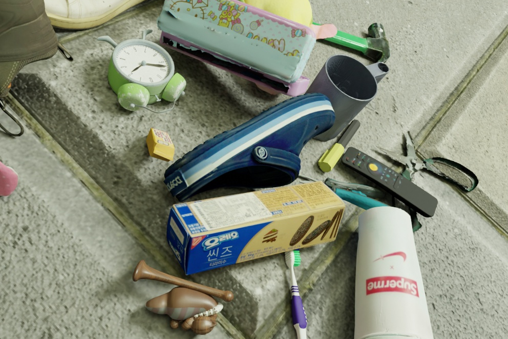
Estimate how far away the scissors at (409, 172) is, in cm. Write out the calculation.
Opposite edges: (374, 149), (419, 229)
Actual size parallel to the image plane ≈ 14.4 cm
Apparent size = √((419 - 374)² + (229 - 149)²) = 92 px
Focal length ≈ 470 px
Distance = focal length · actual size / apparent size = 470 · 14.4 / 92 = 73.6 cm
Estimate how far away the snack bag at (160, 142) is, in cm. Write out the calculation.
Opposite edges: (160, 130), (160, 159)
Actual size parallel to the image plane ≈ 3.4 cm
Apparent size = 159 - 130 = 29 px
Distance = focal length · actual size / apparent size = 470 · 3.4 / 29 = 55.1 cm
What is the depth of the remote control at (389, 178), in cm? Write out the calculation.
Opposite edges: (345, 152), (435, 210)
Actual size parallel to the image plane ≈ 15.7 cm
Apparent size = √((435 - 345)² + (210 - 152)²) = 107 px
Distance = focal length · actual size / apparent size = 470 · 15.7 / 107 = 69.0 cm
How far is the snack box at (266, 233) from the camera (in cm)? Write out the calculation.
Opposite edges: (167, 242), (344, 206)
Actual size parallel to the image plane ≈ 21.0 cm
Apparent size = √((344 - 167)² + (242 - 206)²) = 181 px
Distance = focal length · actual size / apparent size = 470 · 21.0 / 181 = 54.5 cm
